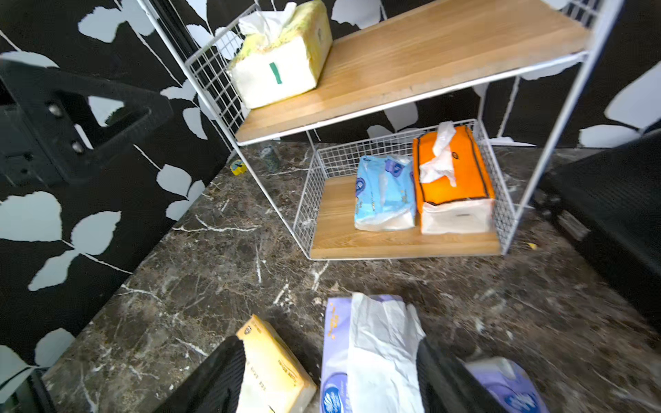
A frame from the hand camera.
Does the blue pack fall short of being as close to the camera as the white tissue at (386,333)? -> yes
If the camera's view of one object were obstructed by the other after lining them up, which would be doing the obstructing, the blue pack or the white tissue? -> the white tissue
